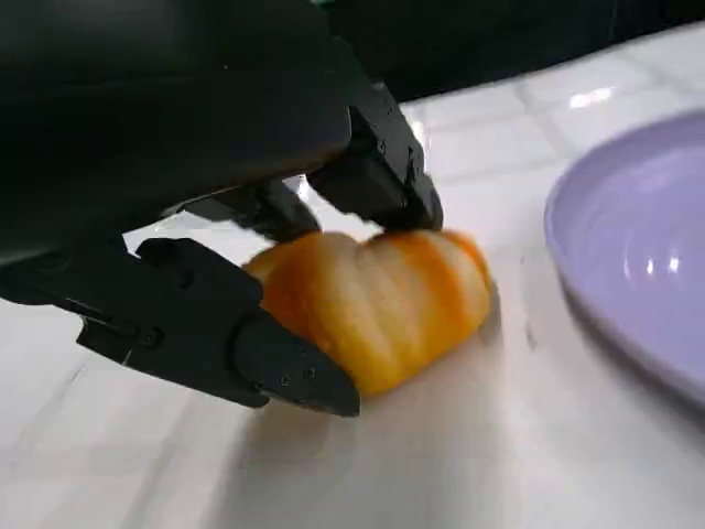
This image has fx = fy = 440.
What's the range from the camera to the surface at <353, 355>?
13.3 cm
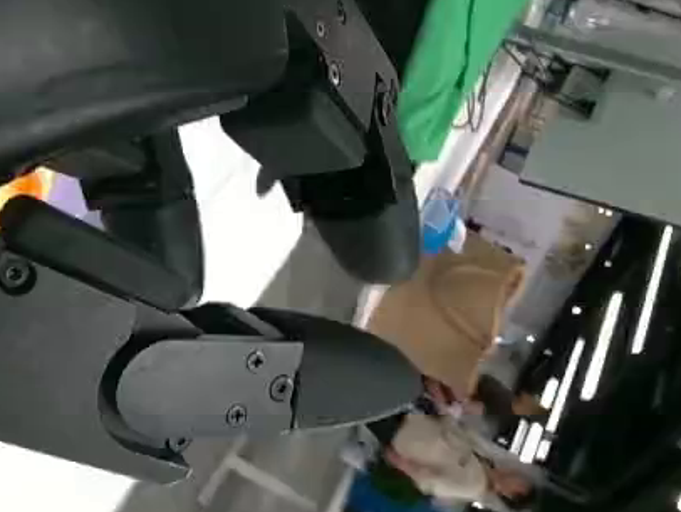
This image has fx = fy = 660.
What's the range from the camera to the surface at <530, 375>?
620.3 cm
